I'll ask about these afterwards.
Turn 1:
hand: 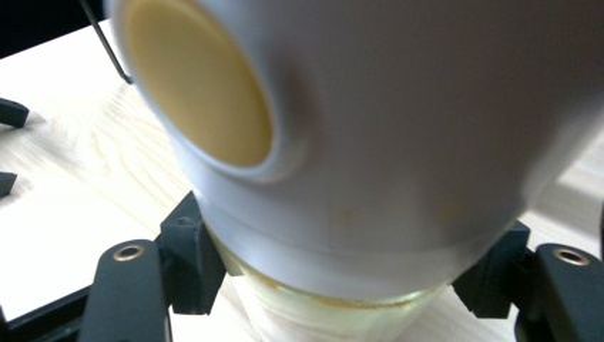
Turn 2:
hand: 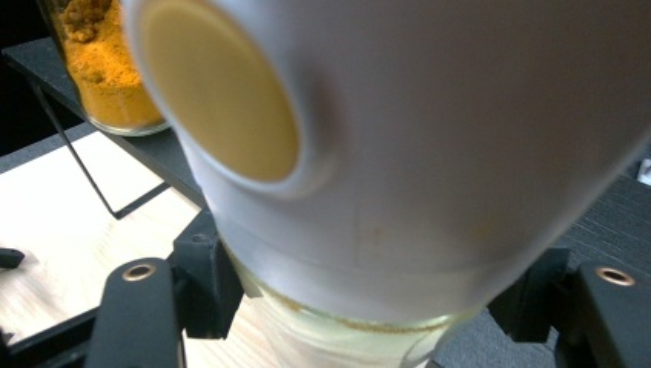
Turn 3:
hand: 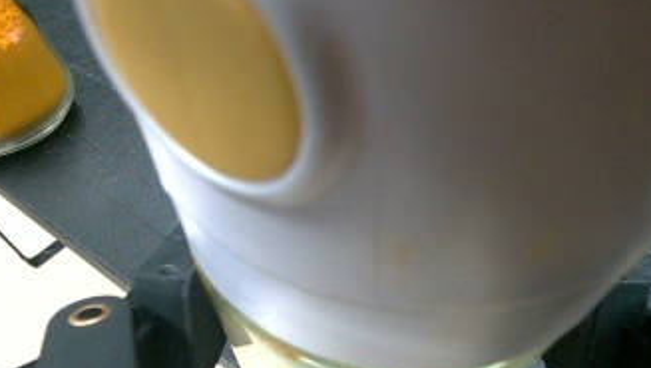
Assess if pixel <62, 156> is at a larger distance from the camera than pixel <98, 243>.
yes
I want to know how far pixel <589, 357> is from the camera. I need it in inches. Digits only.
2.8
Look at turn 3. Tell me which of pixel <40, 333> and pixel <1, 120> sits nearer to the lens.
pixel <1, 120>
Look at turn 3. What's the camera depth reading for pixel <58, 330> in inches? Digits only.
2.4
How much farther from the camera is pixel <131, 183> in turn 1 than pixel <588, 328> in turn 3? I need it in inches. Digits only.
7.4
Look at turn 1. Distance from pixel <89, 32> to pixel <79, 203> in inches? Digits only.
13.4
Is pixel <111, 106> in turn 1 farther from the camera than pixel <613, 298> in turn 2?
yes
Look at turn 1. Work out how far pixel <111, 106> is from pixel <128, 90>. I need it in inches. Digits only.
1.2
